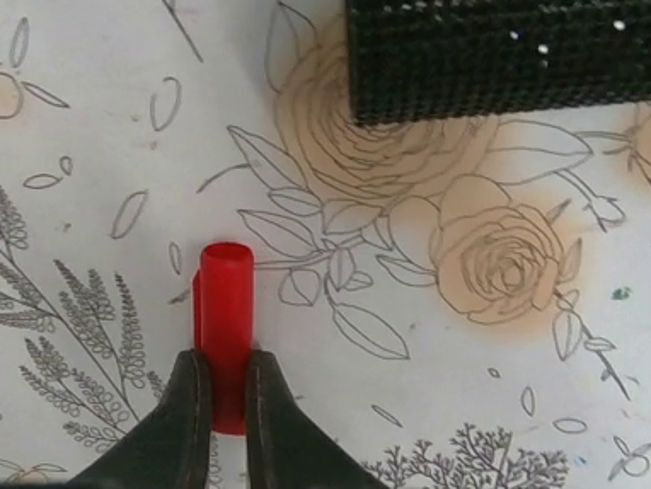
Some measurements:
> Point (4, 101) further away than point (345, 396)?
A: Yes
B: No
B
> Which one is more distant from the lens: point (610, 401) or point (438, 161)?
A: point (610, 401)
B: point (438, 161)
A
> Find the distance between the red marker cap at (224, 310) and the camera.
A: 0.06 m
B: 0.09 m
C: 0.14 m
C
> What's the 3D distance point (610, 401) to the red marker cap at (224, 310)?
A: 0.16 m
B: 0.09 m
B
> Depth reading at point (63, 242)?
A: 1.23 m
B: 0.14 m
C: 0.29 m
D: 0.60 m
B
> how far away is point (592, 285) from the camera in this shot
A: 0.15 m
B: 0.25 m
A
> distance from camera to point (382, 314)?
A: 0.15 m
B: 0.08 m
A
